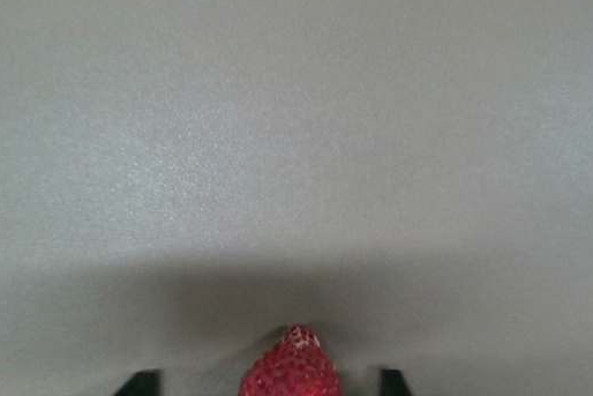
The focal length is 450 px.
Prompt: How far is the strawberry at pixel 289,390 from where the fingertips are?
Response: Around 4.0 centimetres, I'd say.

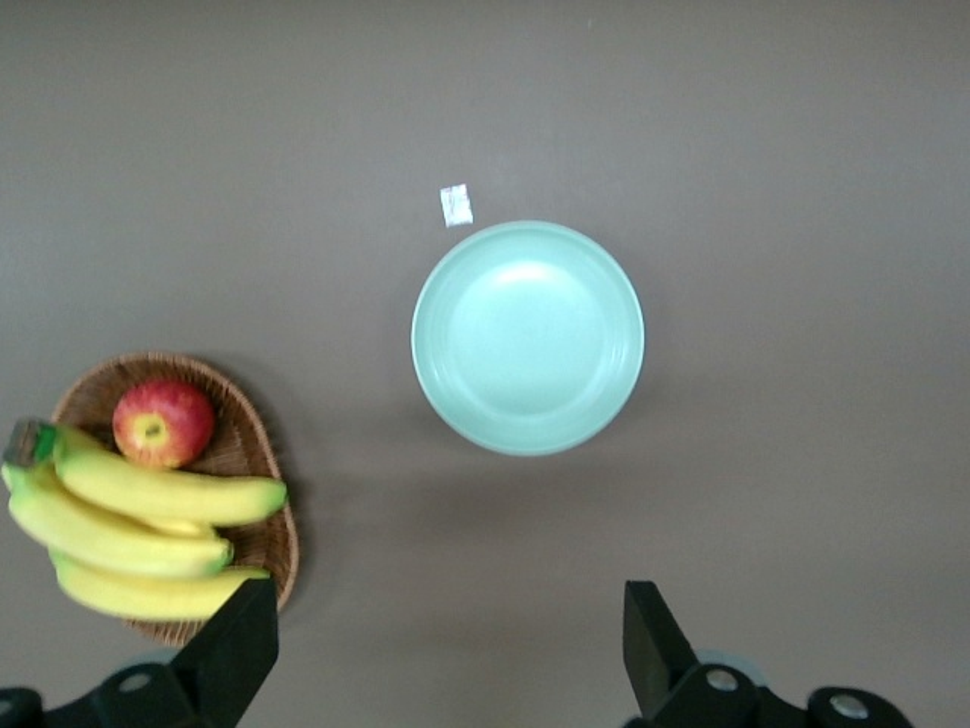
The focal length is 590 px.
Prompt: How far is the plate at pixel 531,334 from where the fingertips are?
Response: Around 36.7 centimetres, I'd say.

